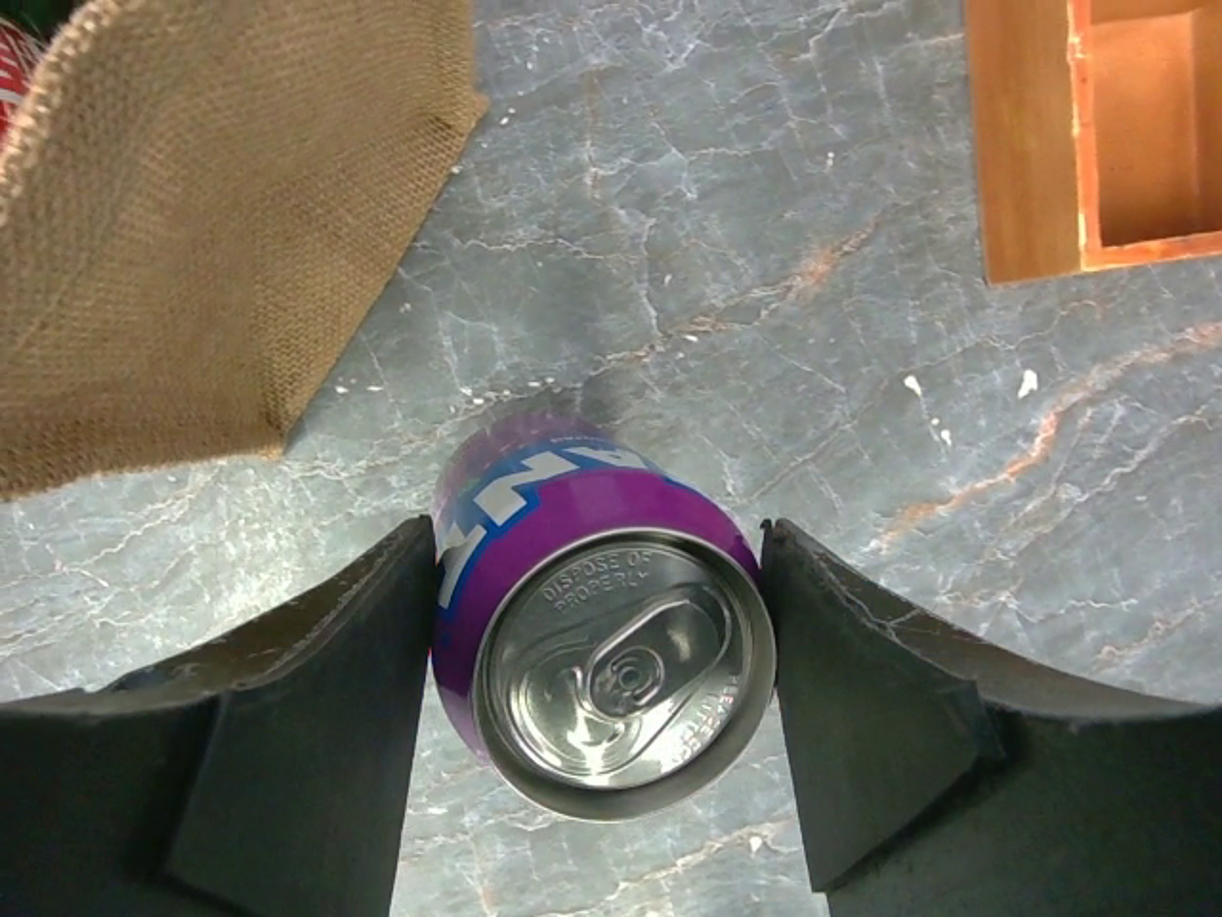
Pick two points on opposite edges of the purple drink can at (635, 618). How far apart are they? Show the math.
Real span ≈ 5.7 cm
Edges: (438, 616), (769, 620)
Span in the image = sqrt((769 - 438)^2 + (620 - 616)^2) = 331 px
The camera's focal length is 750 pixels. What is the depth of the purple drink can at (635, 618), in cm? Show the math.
Depth = focal length * real span / span in the image = 750 * 5.7 / 331 = 12.9 cm
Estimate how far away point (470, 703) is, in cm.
12.1
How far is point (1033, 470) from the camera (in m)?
0.286
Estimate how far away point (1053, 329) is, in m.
0.280
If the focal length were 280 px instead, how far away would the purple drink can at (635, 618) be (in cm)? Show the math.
Depth = focal length * real span / span in the image = 280 * 5.7 / 331 = 4.8 cm
